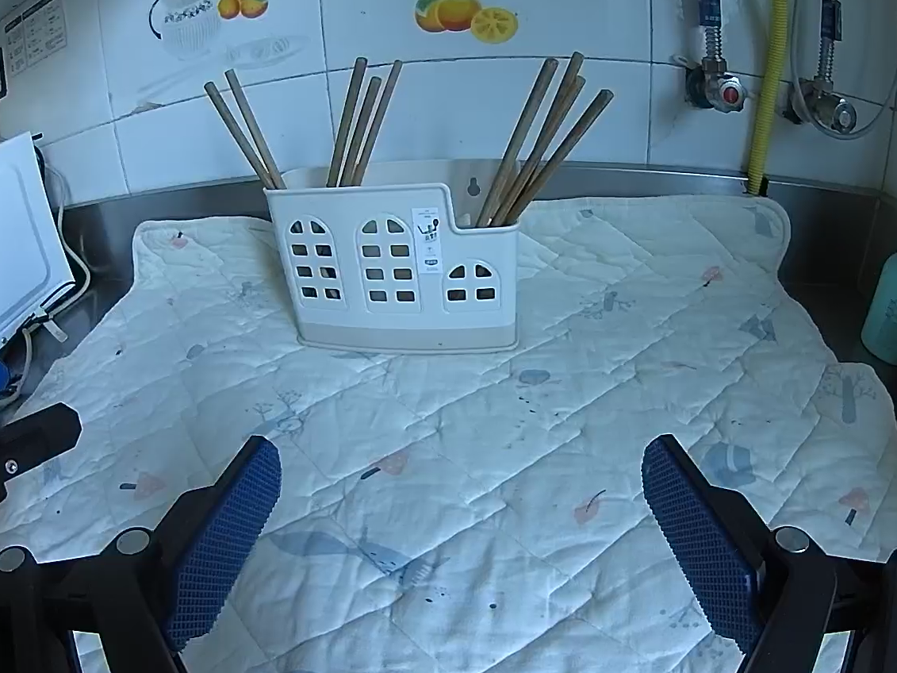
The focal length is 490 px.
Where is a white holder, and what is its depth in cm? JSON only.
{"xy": [386, 267], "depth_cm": 36.5}
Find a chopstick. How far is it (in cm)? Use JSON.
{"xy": [258, 135], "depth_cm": 33.6}
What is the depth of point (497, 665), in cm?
18.0
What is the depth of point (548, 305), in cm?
45.1
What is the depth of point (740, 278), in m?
0.460
